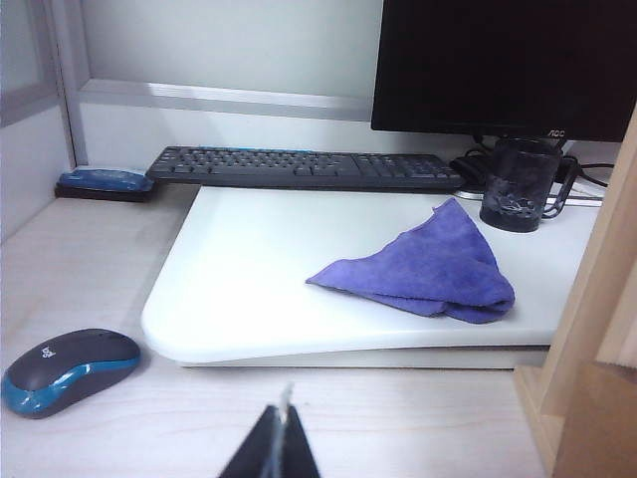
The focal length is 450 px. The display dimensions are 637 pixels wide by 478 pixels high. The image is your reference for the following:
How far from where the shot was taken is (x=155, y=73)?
717 millimetres

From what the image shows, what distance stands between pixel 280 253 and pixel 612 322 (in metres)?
0.291

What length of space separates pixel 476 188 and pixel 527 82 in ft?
0.525

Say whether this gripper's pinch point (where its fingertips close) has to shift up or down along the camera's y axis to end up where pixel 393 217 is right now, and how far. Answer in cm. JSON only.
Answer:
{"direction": "up", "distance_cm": 6.6}

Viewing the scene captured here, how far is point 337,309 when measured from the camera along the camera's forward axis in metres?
0.380

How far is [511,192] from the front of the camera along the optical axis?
545 mm

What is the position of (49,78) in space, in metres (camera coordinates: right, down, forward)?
(-0.398, -0.232, 0.650)

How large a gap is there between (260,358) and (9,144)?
44.3 centimetres

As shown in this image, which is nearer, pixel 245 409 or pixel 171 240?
pixel 245 409

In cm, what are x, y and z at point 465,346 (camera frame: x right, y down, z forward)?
(11.5, 8.8, 37.5)

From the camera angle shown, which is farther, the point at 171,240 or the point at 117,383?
the point at 171,240

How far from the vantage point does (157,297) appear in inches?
14.74

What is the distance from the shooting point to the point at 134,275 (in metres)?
0.500

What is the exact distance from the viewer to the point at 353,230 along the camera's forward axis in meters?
0.521

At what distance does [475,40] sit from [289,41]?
0.917 ft

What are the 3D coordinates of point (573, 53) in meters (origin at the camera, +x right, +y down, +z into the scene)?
(0.336, -0.254, 0.617)

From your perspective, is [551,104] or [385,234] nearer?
[385,234]

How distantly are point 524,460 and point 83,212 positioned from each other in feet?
1.983

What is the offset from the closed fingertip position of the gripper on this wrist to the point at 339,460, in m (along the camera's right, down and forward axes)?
(0.018, 0.114, 0.218)

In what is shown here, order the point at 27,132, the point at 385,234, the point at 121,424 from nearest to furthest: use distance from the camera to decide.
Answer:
the point at 121,424
the point at 385,234
the point at 27,132

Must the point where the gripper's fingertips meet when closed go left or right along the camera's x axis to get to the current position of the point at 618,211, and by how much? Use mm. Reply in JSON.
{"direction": "right", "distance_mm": 189}

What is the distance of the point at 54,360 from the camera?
13.10 inches

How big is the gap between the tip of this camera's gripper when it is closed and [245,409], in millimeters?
272

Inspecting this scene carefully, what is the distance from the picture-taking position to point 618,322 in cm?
25.8

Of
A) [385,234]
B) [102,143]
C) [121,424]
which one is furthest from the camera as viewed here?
[102,143]

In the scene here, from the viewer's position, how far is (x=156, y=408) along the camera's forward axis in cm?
34.0

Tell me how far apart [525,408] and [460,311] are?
0.092 meters
